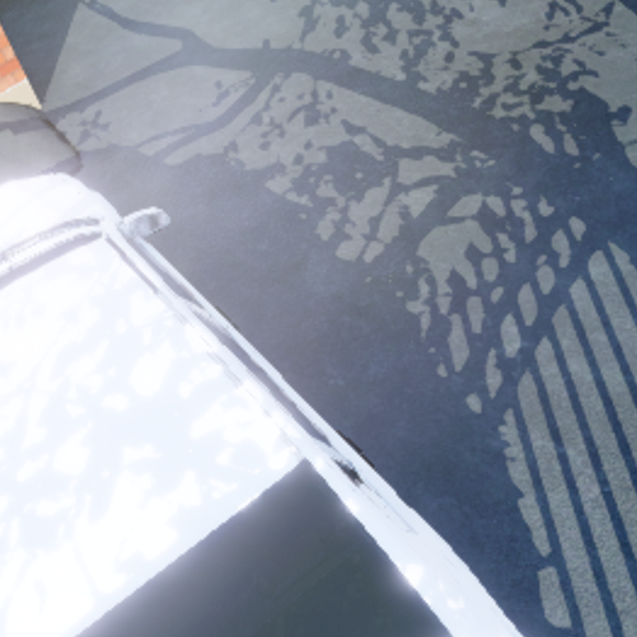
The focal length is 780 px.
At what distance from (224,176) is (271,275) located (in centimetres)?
113

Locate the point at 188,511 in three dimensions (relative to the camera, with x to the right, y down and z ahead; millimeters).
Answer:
(-439, 608, 2607)

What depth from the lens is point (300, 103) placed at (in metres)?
6.21

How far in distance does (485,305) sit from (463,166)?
1190 millimetres

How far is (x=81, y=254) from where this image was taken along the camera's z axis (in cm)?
345

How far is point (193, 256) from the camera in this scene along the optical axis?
5305 millimetres

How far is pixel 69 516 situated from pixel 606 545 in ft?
7.75

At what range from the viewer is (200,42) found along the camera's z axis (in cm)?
711

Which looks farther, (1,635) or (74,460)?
(74,460)

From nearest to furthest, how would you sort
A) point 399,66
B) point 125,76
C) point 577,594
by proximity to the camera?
point 577,594
point 399,66
point 125,76

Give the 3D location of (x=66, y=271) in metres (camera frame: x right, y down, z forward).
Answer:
(-1.13, -0.21, 3.36)

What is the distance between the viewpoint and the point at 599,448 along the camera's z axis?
4.11 meters

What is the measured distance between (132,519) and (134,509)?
1.2 inches

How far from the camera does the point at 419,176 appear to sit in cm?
545

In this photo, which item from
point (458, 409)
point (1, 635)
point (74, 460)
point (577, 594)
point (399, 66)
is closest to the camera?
point (1, 635)

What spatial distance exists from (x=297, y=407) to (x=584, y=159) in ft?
9.94

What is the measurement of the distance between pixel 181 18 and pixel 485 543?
5.77 meters

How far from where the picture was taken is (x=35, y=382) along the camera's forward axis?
2.91 m

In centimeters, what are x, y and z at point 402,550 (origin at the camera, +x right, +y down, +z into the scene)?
(22, 69, 267)

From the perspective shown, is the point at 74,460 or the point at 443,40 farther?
the point at 443,40

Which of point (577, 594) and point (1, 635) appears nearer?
point (1, 635)

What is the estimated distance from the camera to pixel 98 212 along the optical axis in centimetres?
433

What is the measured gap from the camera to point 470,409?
4319mm
